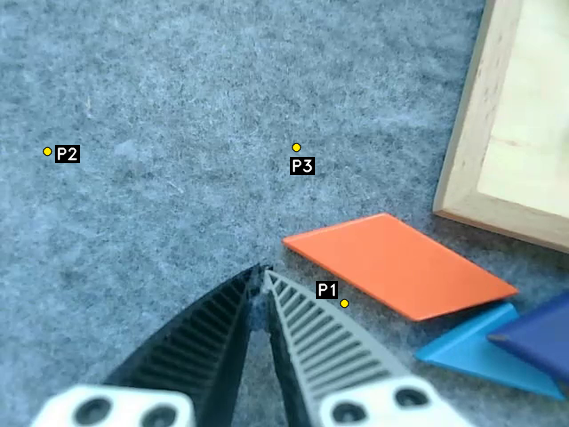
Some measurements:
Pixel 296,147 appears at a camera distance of 13.5 centimeters.
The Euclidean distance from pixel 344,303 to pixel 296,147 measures 5.4 centimeters.
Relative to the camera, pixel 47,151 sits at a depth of 13.3 centimeters.
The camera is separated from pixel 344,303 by 13.1 centimeters.
